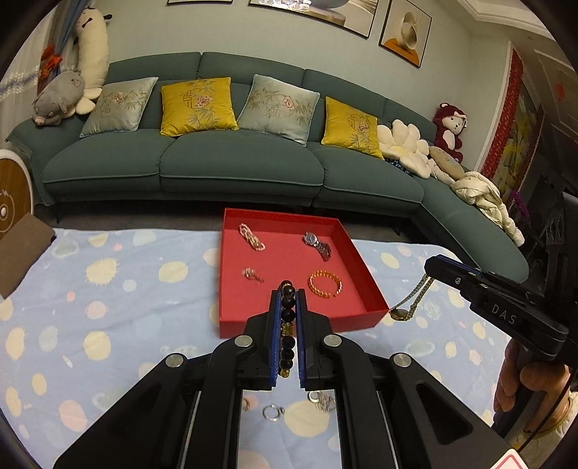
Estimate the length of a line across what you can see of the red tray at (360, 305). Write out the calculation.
Actual span ~ 25.1 cm
Opposite edges: (220, 273), (369, 273)
Span in the image = 369 - 220 = 149 px
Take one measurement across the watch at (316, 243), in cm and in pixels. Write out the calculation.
Actual span ~ 7.1 cm
Opposite edges: (305, 233), (330, 256)
Span in the image = sqrt((330 - 305)**2 + (256 - 233)**2) = 34 px
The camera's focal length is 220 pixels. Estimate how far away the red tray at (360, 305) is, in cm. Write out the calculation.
Depth = focal length * actual span / span in the image = 220 * 25.1 / 149 = 37.1 cm
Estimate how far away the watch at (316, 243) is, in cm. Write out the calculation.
Depth = focal length * actual span / span in the image = 220 * 7.1 / 34 = 45.9 cm
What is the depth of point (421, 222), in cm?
120.2
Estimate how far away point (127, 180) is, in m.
0.71
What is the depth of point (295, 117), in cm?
113.1
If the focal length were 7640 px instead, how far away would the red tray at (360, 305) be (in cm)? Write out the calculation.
Depth = focal length * actual span / span in the image = 7640 * 25.1 / 149 = 1287.0 cm
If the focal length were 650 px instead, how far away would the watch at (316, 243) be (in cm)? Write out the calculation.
Depth = focal length * actual span / span in the image = 650 * 7.1 / 34 = 135.7 cm
